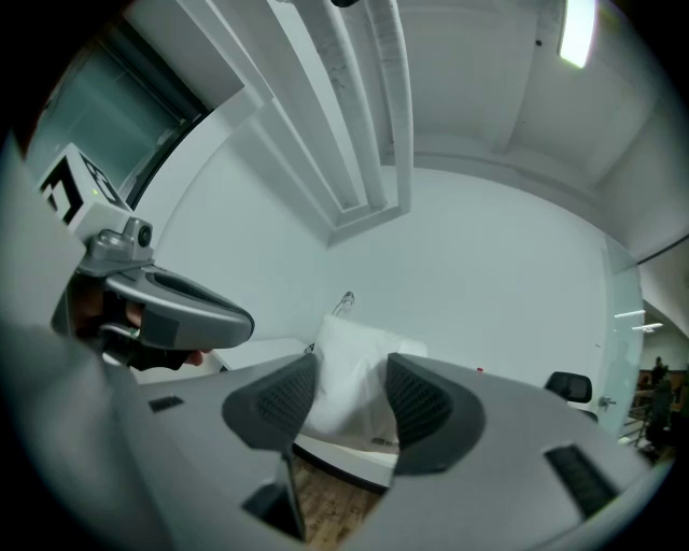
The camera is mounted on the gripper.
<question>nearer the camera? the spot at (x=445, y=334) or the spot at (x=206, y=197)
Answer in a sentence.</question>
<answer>From the camera's viewpoint, the closer of the spot at (x=445, y=334) and the spot at (x=206, y=197) is the spot at (x=206, y=197).</answer>
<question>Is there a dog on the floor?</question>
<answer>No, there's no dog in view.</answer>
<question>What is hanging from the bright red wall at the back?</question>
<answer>The back wall is white, not red.</answer>
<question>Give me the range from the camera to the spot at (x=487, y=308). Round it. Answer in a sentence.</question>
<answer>From the viewpoint of this photo, the spot at (x=487, y=308) is 76 cm away.</answer>
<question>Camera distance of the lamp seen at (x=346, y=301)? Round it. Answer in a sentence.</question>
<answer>The depth of the lamp seen at (x=346, y=301) is 74 cm.</answer>
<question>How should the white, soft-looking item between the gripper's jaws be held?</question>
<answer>Close the jaws gently and keep it steady.</answer>
